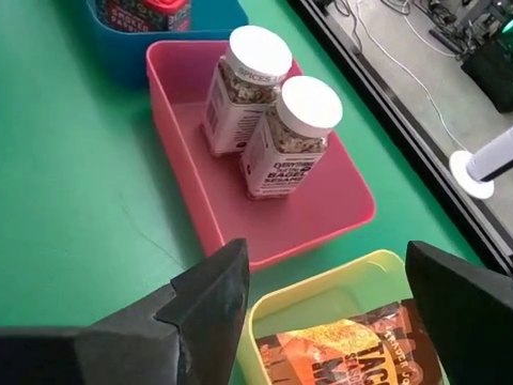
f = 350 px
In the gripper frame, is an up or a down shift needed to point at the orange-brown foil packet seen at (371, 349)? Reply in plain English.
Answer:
To aim directly at the orange-brown foil packet seen at (371, 349), the end effector must shift, in its own frame, down.
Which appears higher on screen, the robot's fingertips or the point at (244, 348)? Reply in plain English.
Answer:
The robot's fingertips are higher in the 2D image.
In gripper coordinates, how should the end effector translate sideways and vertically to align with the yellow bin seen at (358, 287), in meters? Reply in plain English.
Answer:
In gripper coordinates, pointing the fingers straight at the yellow bin seen at (358, 287) calls for a shift of 0.037 m right and 0.113 m down.
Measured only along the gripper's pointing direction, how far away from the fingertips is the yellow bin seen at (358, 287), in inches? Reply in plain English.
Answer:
Ignoring sideways offset, the yellow bin seen at (358, 287) is ahead of the fingertips along the gripper's axis by 5.5 in.
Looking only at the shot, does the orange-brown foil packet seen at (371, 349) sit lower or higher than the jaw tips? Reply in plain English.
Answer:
The orange-brown foil packet seen at (371, 349) is lower in the shot.
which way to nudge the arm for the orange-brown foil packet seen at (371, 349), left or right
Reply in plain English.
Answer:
Measured against the claw, the orange-brown foil packet seen at (371, 349) lies right.
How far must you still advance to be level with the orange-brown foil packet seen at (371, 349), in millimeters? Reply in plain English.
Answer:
In the pointing direction, the distance still to close between the jaws and the orange-brown foil packet seen at (371, 349) is 92 mm.
